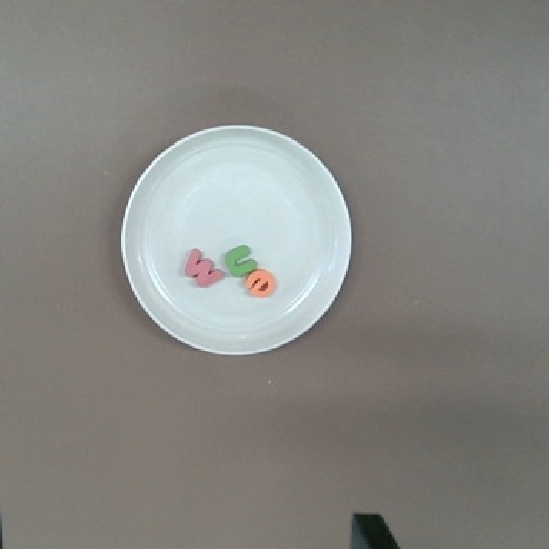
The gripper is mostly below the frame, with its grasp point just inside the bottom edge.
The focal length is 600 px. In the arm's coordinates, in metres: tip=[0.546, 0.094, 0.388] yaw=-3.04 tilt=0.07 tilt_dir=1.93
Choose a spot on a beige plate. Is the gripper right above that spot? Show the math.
Beige plate: at (232, 185)
Going straight down, the gripper lands at: (197, 299)
Offset right in the image ~ 0.033 m
Offset up in the image ~ 0.102 m
Image right, in the arm's axes = (cos(yaw), sin(yaw)) = (cos(-3.04), sin(-3.04)) = (-0.995, -0.101)
Image up, in the arm's axes = (-sin(yaw), cos(yaw)) = (0.101, -0.995)
Move = offset right * image right + offset up * image up = 0.033 * (-0.995, -0.101) + 0.102 * (0.101, -0.995) = (-0.023, -0.105) m
New position = tip + move = (0.546, 0.094) + (-0.023, -0.105) = (0.523, -0.011) m
Length of the move = sqrt((-0.023)**2 + (-0.105)**2) = 0.107 m
Lined up (within 0.02 m)? 0.107 >= 0.02, so no
